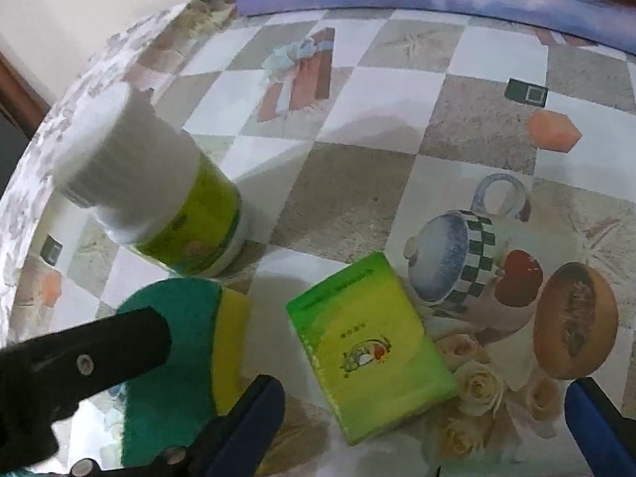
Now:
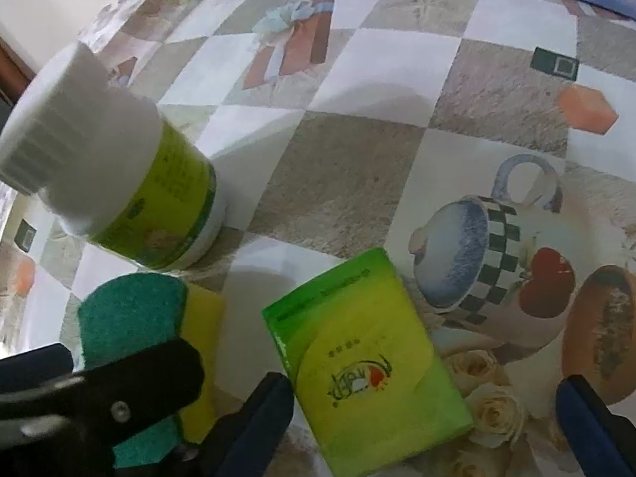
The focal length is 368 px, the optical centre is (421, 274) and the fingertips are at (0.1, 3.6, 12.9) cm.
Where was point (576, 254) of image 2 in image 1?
[543, 254]
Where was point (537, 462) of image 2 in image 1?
[517, 429]
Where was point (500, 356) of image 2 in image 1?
[481, 338]
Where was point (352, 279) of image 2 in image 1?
[358, 277]
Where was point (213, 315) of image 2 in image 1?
[241, 313]
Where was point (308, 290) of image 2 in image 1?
[323, 286]
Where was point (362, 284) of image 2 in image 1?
[366, 281]
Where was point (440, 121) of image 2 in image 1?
[428, 148]
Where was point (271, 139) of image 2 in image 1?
[285, 166]
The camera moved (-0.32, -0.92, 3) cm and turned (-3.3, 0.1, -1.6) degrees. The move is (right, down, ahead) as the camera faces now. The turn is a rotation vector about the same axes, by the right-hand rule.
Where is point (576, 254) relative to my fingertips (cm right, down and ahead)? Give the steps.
Same point in image 1: (543, 254)
Lens distortion: too large to triangulate
Estimated depth ~ 13.0 cm
Right of the camera ~ 5.9 cm
Down from the camera ~ -0.7 cm
From the fingertips = (right, down, depth) - fingertips = (5.9, -0.7, 13.0) - (0.1, 3.6, 12.9) = (5.8, -4.3, 0.1) cm
Is that point where the fingertips would close? no
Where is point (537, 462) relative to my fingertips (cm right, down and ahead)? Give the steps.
Same point in image 1: (517, 429)
Lens distortion: too large to triangulate
Estimated depth ~ 11.2 cm
Right of the camera ~ 4.1 cm
Down from the camera ~ 6.6 cm
From the fingertips = (right, down, depth) - fingertips = (4.1, 6.6, 11.2) - (0.1, 3.6, 12.9) = (4.0, 3.0, -1.7) cm
Is that point where the fingertips would close? no
